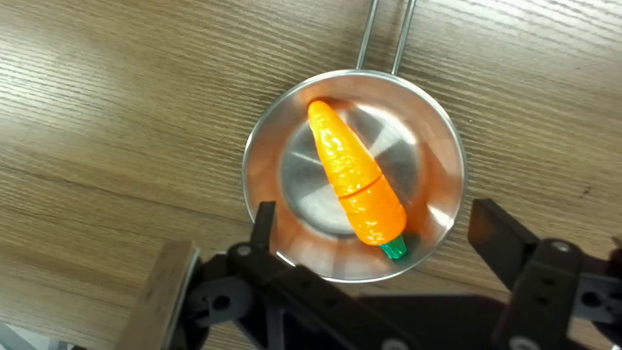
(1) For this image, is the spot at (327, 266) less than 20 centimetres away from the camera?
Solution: No.
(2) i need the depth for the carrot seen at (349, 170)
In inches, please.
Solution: 8.4 inches.
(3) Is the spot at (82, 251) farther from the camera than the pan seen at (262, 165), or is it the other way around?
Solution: The spot at (82, 251).
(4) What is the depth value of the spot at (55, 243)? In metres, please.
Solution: 0.288 metres.
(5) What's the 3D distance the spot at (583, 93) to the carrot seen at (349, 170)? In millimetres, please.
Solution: 155 millimetres.
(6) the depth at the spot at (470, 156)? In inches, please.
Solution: 9.5 inches.
